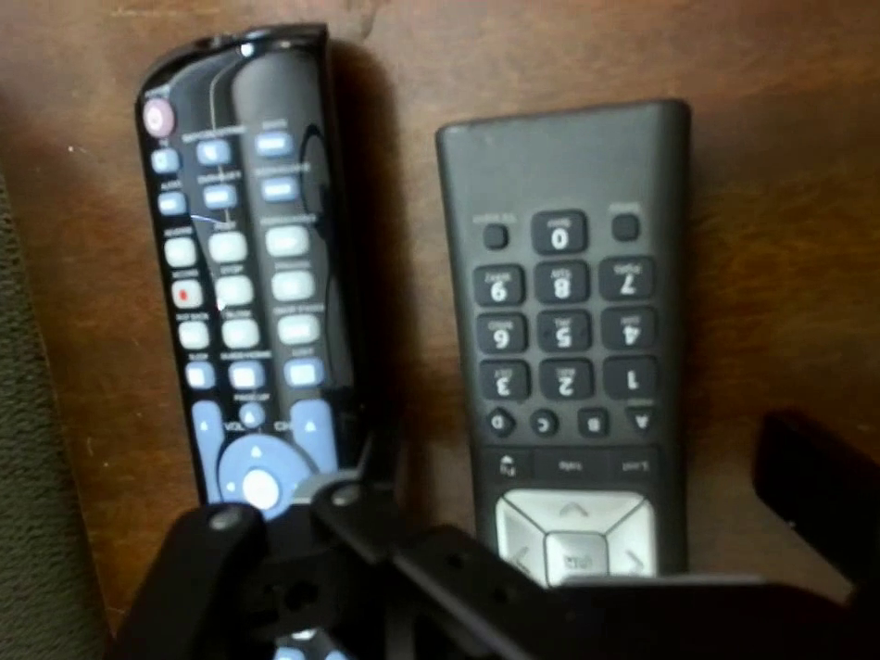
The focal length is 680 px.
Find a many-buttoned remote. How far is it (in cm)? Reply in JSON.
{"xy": [232, 103], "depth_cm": 15.4}
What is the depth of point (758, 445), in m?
0.165
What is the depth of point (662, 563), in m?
0.152
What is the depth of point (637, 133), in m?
0.135
